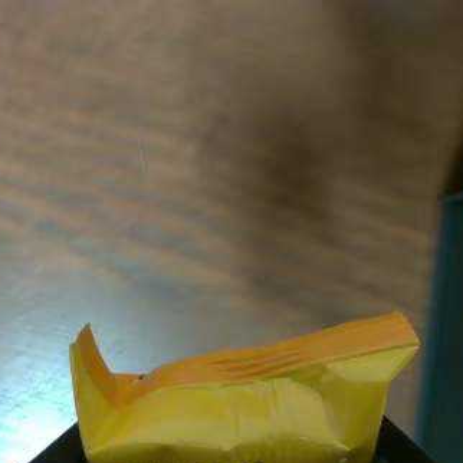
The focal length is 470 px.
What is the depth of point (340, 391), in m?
0.074
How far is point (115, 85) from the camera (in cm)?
20.6
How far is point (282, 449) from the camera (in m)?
0.071
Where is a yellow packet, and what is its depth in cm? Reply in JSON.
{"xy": [232, 436], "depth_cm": 7.1}
